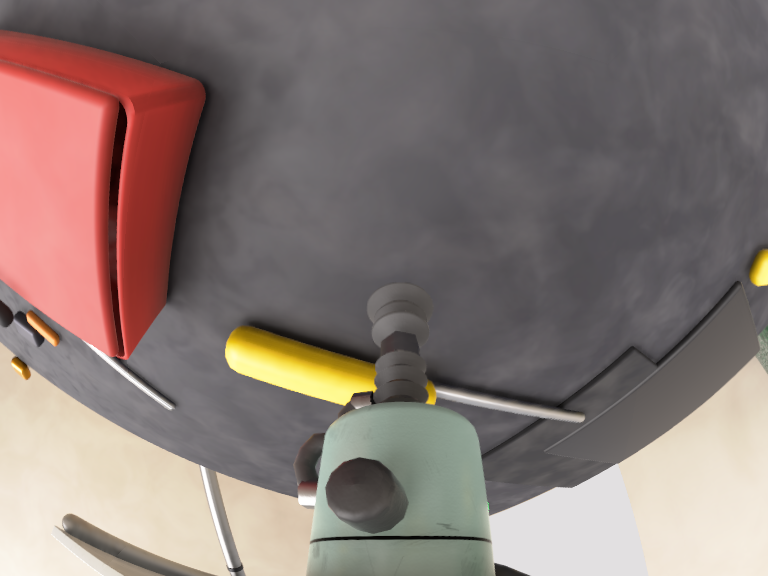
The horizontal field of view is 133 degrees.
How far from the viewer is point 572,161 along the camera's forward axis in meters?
0.12

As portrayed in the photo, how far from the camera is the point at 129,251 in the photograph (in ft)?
0.34

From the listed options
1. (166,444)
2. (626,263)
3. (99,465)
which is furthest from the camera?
(99,465)

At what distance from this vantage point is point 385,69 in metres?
0.11

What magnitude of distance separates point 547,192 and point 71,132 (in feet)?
0.61

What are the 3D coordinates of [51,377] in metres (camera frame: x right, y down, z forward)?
(-0.449, 0.121, 0.274)

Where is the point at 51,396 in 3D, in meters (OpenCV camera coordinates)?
(-2.649, 0.865, 1.583)

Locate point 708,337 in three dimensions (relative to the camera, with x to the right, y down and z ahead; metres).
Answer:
(0.266, 0.041, 0.177)

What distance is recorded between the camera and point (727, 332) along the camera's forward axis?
0.570 ft

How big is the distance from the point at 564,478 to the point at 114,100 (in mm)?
506

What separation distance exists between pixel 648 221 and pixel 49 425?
317.9cm

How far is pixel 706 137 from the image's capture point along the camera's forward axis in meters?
0.10

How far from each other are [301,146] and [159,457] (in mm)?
2781

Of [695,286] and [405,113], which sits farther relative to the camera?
[695,286]

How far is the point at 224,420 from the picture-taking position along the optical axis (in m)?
0.26

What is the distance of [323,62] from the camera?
0.342 feet

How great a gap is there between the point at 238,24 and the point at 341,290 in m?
0.13

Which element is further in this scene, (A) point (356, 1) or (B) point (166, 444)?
(B) point (166, 444)

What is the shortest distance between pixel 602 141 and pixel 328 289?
0.15 m

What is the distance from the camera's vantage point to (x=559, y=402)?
230 millimetres

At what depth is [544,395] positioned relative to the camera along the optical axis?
0.22 m

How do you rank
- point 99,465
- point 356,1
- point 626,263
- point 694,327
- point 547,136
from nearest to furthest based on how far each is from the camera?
point 356,1 → point 547,136 → point 626,263 → point 694,327 → point 99,465

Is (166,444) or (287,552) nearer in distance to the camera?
(166,444)
